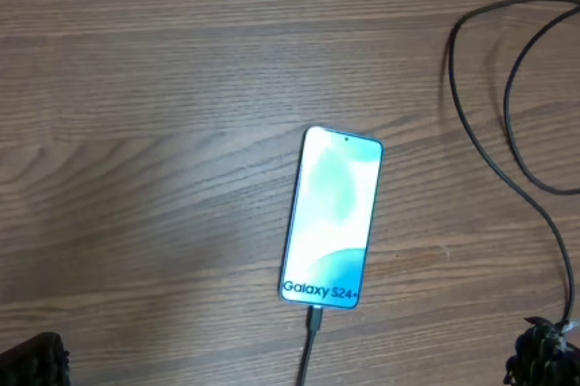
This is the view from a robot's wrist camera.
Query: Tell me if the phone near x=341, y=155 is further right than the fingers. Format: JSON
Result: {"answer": true}
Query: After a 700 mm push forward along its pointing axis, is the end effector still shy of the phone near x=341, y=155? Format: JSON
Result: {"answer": false}
